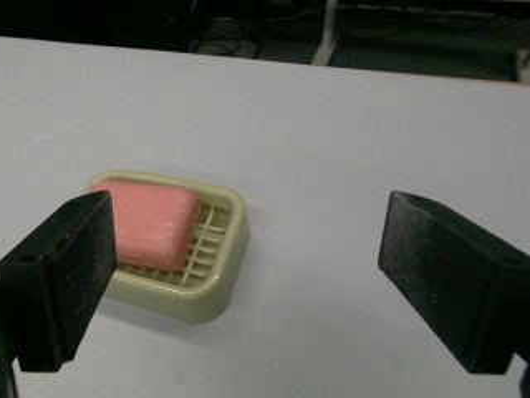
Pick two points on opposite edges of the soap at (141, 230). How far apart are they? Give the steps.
Actual size ≈ 5.5 cm
Edges: (138, 266), (147, 184)
Size in the image = √((147 − 138)² + (266 − 184)²) = 82 px
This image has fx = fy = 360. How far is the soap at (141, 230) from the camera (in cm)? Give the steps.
Distance = focal length × actual size / size in the image = 360 × 5.5 / 82 = 24.1 cm
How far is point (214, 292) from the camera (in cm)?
20.7
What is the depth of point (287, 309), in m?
0.222
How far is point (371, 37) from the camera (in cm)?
169.8
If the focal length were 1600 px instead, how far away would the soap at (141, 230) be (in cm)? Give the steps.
Distance = focal length × actual size / size in the image = 1600 × 5.5 / 82 = 107.3 cm
